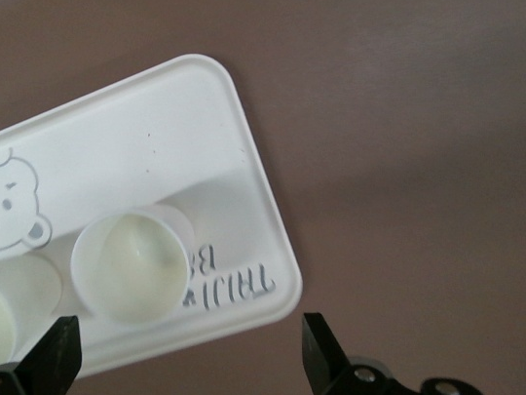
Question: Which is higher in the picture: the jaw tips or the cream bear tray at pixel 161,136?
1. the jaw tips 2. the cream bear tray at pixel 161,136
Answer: 2

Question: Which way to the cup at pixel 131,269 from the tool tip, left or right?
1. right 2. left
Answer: 2

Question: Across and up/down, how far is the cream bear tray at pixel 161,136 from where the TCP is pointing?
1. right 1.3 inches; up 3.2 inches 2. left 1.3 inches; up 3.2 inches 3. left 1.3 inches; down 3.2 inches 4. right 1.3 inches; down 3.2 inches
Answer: 2

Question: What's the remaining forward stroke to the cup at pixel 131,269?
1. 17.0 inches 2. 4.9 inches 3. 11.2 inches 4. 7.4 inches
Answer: 2

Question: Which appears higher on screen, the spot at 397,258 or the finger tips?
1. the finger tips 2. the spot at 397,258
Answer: 2

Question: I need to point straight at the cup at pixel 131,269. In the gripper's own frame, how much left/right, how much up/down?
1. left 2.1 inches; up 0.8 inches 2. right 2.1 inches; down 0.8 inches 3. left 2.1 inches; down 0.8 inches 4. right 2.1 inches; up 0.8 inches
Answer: 3

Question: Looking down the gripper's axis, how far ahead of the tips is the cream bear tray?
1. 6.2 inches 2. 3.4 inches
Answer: 1

